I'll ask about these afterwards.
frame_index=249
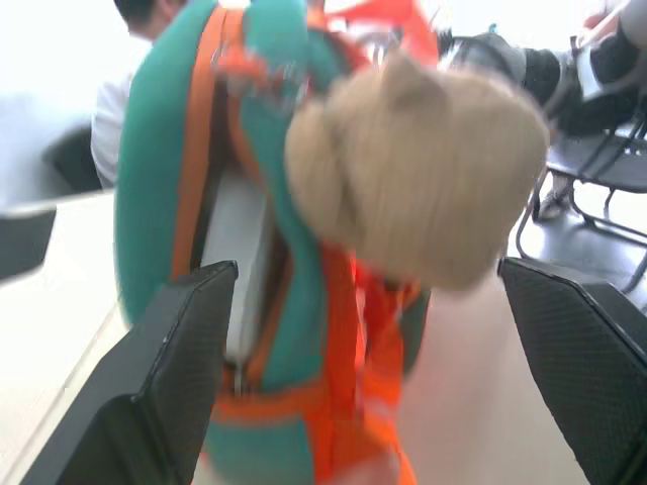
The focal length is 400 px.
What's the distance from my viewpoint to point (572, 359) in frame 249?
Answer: 71 millimeters
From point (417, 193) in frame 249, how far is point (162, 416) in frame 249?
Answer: 73 millimeters
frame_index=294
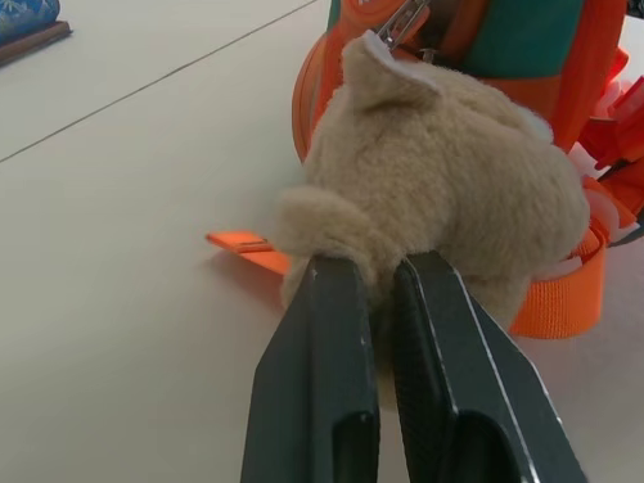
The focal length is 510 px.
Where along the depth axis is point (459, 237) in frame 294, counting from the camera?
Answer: 97 millimeters
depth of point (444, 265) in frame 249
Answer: 101 millimeters
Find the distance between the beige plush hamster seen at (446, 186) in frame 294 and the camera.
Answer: 93 millimeters
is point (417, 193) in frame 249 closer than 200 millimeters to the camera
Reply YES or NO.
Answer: YES
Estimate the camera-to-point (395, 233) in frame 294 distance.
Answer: 90 millimeters
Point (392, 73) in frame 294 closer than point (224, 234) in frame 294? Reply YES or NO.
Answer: YES
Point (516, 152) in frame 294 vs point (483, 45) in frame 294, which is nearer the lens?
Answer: point (516, 152) in frame 294
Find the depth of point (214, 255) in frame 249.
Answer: 128 millimeters
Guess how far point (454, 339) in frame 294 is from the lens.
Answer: 67 millimeters
